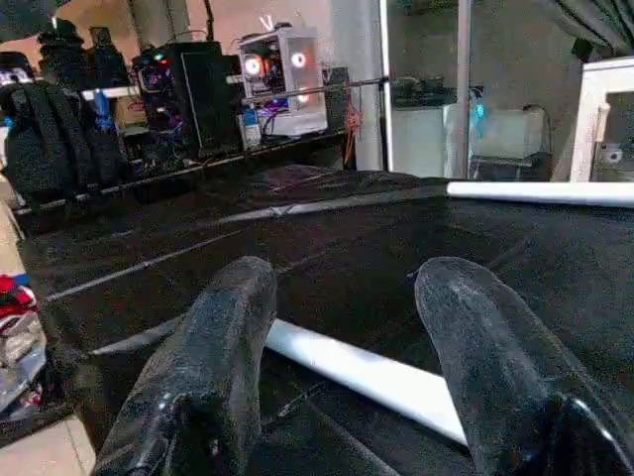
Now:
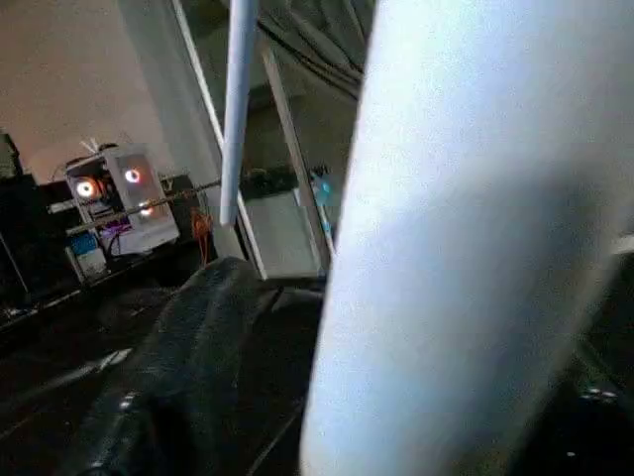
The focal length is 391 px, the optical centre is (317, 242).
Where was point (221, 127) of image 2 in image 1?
[388, 23]
